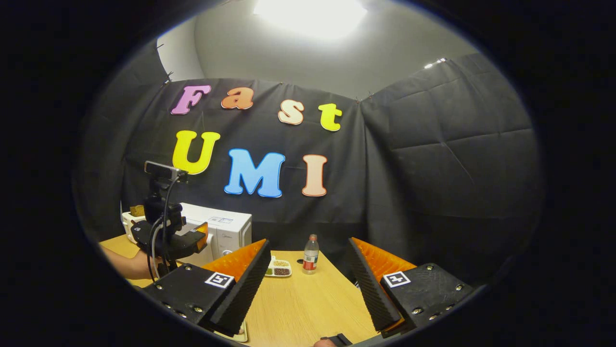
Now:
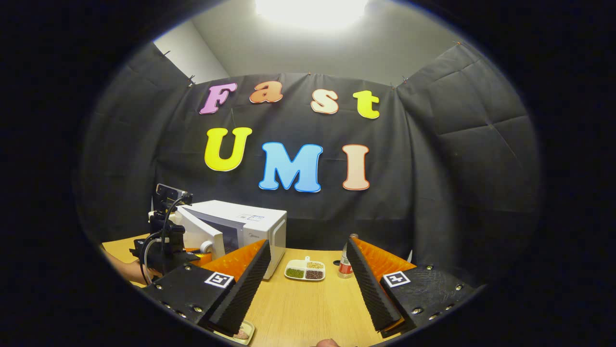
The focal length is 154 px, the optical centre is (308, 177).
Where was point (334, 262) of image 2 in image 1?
[297, 260]
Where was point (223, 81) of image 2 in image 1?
[198, 81]
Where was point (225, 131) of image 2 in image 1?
[194, 134]
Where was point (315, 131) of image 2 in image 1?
[280, 140]
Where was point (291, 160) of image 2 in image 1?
[256, 166]
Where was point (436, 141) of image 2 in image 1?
[390, 155]
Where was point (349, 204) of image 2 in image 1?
[307, 209]
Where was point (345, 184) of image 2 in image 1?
[304, 190]
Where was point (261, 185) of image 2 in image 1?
[226, 189]
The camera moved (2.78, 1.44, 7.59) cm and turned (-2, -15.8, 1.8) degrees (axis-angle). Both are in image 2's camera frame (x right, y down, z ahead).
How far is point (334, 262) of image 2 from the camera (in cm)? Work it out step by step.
Match in image 1: (297, 260)
Lens distortion: too large to triangulate
Depth by eye ≈ 60.3 cm
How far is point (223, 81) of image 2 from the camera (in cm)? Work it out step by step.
Match in image 1: (198, 81)
Lens distortion: too large to triangulate
Depth by eye ≈ 96.8 cm
